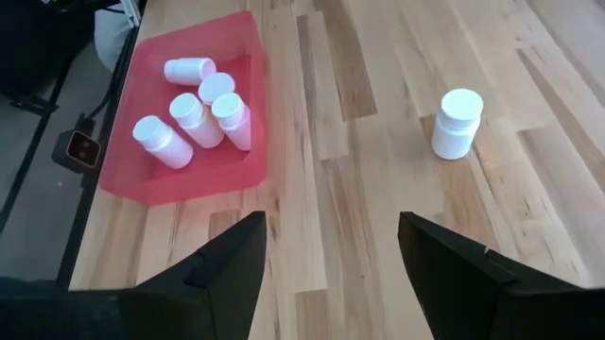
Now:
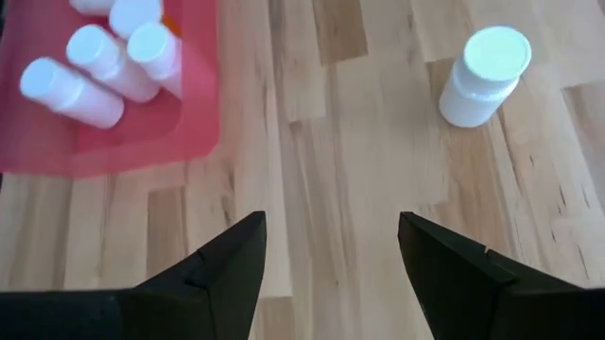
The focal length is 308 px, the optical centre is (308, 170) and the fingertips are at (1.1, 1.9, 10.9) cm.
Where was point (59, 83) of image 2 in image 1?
[160, 131]
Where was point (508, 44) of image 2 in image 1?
[468, 98]
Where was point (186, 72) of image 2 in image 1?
[252, 123]
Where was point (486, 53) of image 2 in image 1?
[454, 104]
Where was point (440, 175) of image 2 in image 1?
[436, 194]
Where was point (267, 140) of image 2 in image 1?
[305, 173]
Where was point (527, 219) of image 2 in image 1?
[504, 222]
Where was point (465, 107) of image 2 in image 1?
[448, 141]
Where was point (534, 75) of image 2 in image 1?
[495, 123]
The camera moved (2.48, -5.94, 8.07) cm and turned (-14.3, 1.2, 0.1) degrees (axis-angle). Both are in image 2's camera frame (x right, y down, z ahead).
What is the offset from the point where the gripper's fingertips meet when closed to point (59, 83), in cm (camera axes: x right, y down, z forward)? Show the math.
Same point in image 1: (160, 131)
Lens distortion: small
Corrected for the turn = (160, 131) rotated by (14.3, -1.2, -0.1) degrees = (142, 48)
Disparity in x = 142 - 59 = 83 px
Pixels from centre = 142 - 308 = -166 px
Depth = (focal length * move right - pixels from centre * move ahead) / disparity = (308 * 2.48 - (-166) * 8.07) / 83 = (763.84 - (-1339.62)) / 83 = 2103.46 / 83 = 25.3 cm
Right of the camera ~ -20.8 cm
Down from the camera ~ -7.2 cm
Offset = (right, down, depth) - fingertips = (-20.8, -7.2, 25.3) - (1.1, 1.9, 10.9) = (-21.9, -9.1, 14.4) cm
If I closed now, would that point be between the fingertips? no
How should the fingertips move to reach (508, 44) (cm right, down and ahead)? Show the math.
Same point in image 1: (468, 98)
Lens distortion: small
Corrected for the turn = (468, 98) rotated by (14.3, -1.2, -0.1) degrees = (475, 11)
Disparity in x = 475 - 508 = -33 px
Pixels from centre = 475 - 308 = 167 px
Depth = (focal length * move right - pixels from centre * move ahead) / disparity = (308 * 2.48 - 167 * 8.07) / (-33) = (763.84 - 1347.69) / (-33) = -583.85 / (-33) = 17.7 cm
Right of the camera = (x - centre x) * depth / focal length = (508 - 308) * 17.7 / 308 = 11.5 cm
Down from the camera = (y - centre y) * depth / focal length = (44 - 170) * 17.7 / 308 = -7.2 cm
Offset = (right, down, depth) - fingertips = (11.5, -7.2, 17.7) - (1.1, 1.9, 10.9) = (10.4, -9.1, 6.8) cm
If I closed now, would that point be between the fingertips? no
